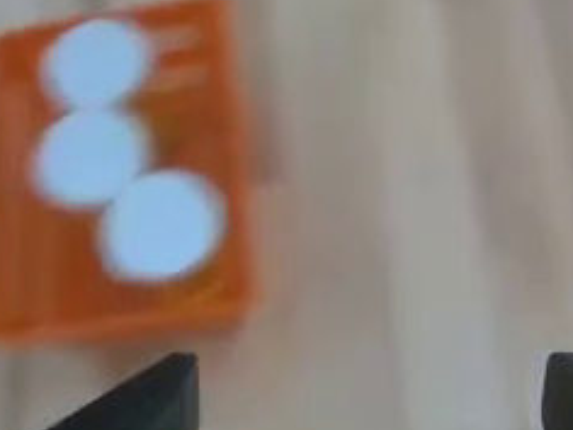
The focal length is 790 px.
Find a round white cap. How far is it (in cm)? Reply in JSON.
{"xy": [163, 219], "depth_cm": 30.3}
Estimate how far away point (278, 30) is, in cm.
41.6
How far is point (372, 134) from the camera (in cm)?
38.4
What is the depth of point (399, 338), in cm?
34.3
